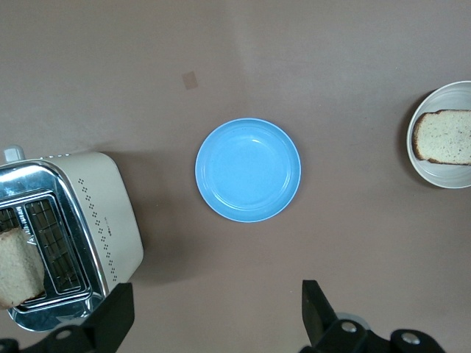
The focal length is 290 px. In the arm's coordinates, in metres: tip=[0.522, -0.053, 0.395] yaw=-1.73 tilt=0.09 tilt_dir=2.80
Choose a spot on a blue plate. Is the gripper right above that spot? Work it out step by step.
Blue plate: at (247, 169)
Spot straight below the gripper: (235, 175)
Error right in the picture: about 0.022 m
Error up in the picture: about 0.012 m
Picture right, in the arm's axes = (cos(yaw), sin(yaw)) = (cos(-1.73), sin(-1.73)) = (-0.159, -0.987)
Picture up, in the arm's axes = (-sin(yaw), cos(yaw)) = (0.987, -0.159)
Move = error right * picture right + error up * picture up = 0.022 * (-0.159, -0.987) + 0.012 * (0.987, -0.159) = (0.008, -0.024) m
Target = tip + move = (0.522, -0.053) + (0.008, -0.024) = (0.530, -0.077) m
Length of the move = sqrt(0.008^2 + (-0.024)^2) = 0.025 m
Lined up (within 0.02 m)? 0.025 >= 0.02, so no
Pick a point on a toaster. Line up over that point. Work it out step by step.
Toaster: at (68, 198)
Spot straight below the gripper: (235, 175)
Error right in the picture: about -0.225 m
Error up in the picture: about 0.001 m
Picture right, in the arm's axes = (cos(yaw), sin(yaw)) = (cos(-1.73), sin(-1.73)) = (-0.159, -0.987)
Picture up, in the arm's axes = (-sin(yaw), cos(yaw)) = (0.987, -0.159)
Move = error right * picture right + error up * picture up = -0.225 * (-0.159, -0.987) + 0.001 * (0.987, -0.159) = (0.037, 0.222) m
Target = tip + move = (0.522, -0.053) + (0.037, 0.222) = (0.559, 0.169) m
Length of the move = sqrt(0.037^2 + 0.222^2) = 0.225 m
Lined up already (within 0.02 m)? 0.225 >= 0.02, so no
